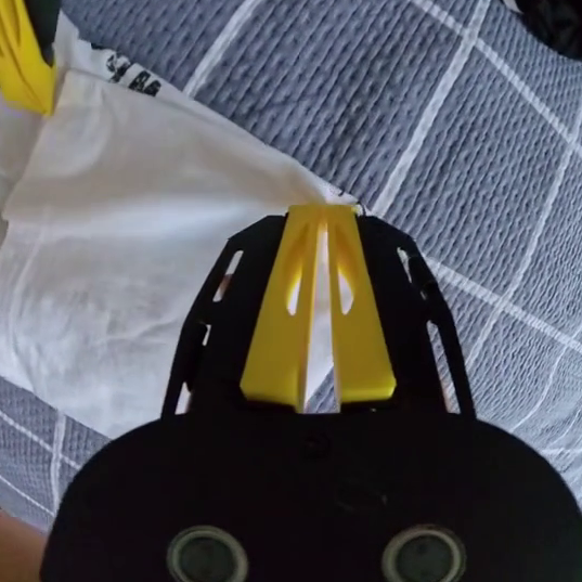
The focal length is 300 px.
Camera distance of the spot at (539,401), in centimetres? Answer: 30.5 cm or so.
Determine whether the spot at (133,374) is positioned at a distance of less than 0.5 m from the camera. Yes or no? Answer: Yes.
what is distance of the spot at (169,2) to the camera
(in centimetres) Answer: Close to 13.5 cm.
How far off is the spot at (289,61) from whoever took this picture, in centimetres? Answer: Estimated at 16.0 cm.
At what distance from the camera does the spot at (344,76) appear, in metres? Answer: Maybe 0.167 m.
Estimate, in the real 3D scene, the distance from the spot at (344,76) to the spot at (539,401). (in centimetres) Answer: Roughly 43.4 cm.
